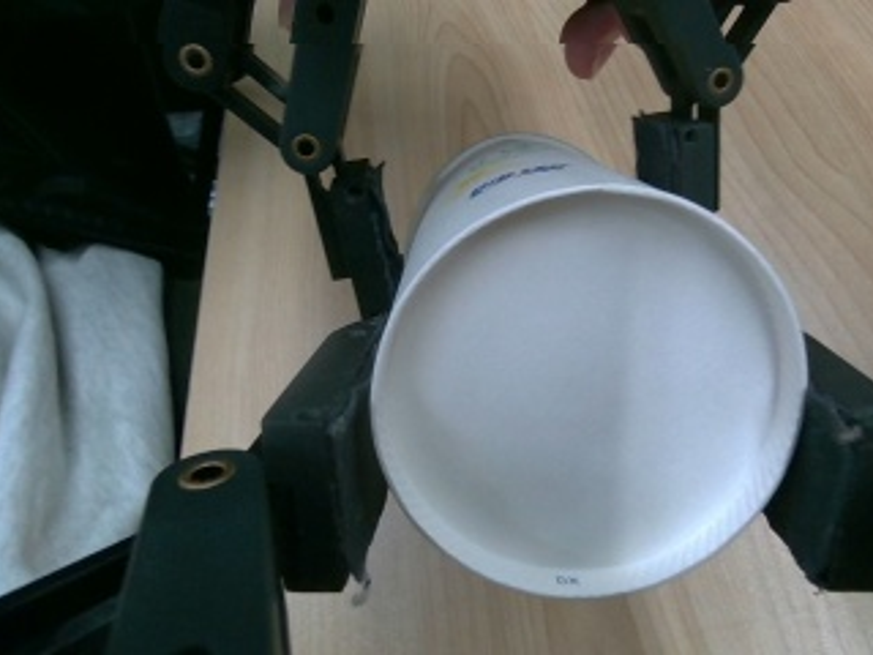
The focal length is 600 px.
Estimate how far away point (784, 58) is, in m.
0.26
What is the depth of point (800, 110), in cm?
23.9
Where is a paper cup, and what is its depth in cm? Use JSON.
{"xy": [590, 383], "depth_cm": 7.4}
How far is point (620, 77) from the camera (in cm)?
26.8
